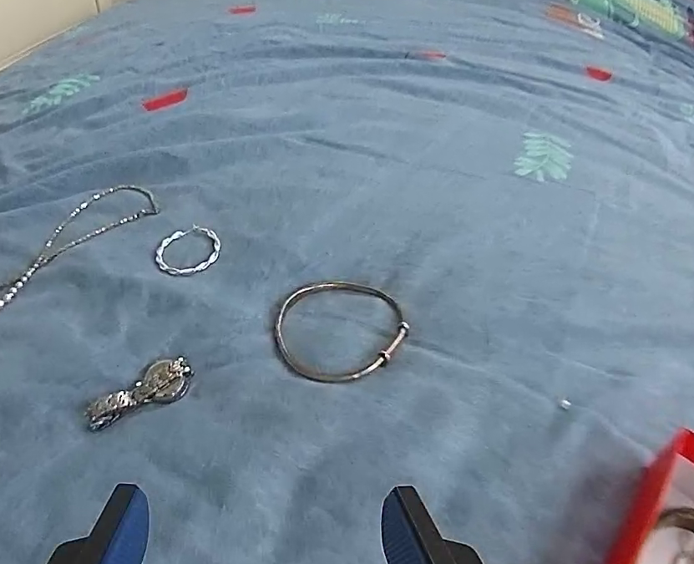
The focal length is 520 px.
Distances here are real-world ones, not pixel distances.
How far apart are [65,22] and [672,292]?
1.50m

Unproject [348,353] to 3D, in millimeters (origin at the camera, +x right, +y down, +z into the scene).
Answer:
(1, 35, 254)

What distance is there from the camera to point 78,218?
0.33 meters

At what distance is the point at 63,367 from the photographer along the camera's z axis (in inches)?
9.66

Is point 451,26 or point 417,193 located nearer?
point 417,193

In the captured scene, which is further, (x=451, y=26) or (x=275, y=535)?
(x=451, y=26)

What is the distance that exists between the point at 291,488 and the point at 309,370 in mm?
62

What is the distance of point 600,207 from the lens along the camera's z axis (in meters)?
0.37

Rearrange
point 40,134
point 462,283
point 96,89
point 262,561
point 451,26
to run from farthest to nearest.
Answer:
point 451,26 > point 96,89 > point 40,134 > point 462,283 > point 262,561

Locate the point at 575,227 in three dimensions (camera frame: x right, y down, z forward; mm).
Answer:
(165, -43, 345)

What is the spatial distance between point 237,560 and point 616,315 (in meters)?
0.25

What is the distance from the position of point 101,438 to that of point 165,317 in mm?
78

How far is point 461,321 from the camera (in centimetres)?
27.2

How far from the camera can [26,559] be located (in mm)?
171

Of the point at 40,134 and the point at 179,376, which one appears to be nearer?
the point at 179,376

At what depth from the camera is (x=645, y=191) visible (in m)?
0.40

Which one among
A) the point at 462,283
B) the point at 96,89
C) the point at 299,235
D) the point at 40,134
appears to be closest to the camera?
the point at 462,283

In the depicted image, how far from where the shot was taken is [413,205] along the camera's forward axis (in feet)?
1.12

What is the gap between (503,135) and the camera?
436 millimetres

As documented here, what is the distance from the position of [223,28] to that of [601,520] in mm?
718

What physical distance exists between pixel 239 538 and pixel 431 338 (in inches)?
5.37

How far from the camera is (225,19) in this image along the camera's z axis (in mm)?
701

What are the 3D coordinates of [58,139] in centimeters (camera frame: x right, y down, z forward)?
(-26.5, -14.6, 42.3)
